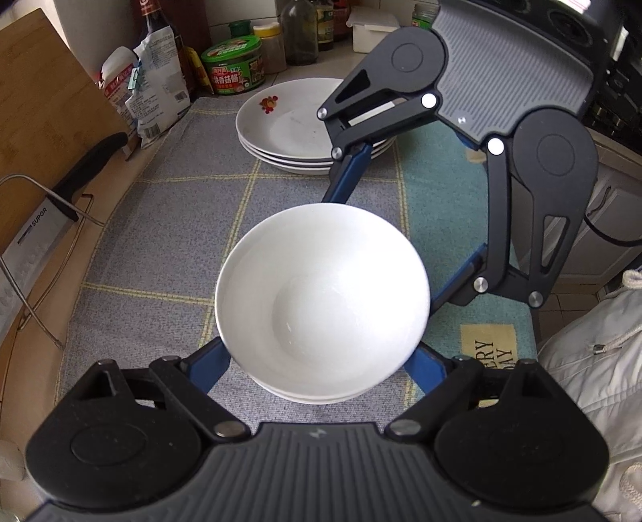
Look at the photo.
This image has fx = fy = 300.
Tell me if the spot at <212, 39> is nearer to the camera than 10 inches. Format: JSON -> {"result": false}
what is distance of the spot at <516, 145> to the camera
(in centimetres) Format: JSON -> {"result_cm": 9.9}
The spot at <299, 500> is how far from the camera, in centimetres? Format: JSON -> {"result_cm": 4.1}
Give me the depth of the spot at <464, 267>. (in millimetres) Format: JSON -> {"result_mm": 129}
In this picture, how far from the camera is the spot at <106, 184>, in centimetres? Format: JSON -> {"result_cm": 32.9}
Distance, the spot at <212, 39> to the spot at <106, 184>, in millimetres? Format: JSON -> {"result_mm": 360}
